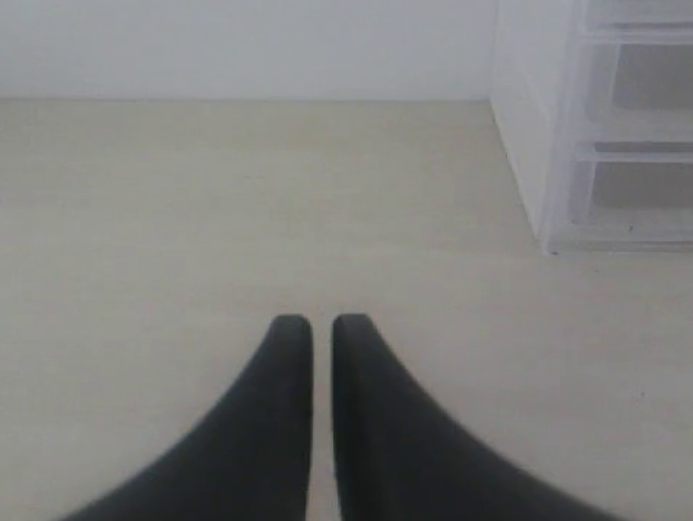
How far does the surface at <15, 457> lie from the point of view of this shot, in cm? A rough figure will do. 34 centimetres
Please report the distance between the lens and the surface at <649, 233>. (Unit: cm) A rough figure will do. 47 centimetres
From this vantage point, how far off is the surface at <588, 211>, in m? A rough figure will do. 0.46 metres
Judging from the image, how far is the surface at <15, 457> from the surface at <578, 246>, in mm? 347 millimetres
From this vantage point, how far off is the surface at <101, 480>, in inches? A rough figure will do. 13 inches
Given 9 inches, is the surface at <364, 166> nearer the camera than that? No
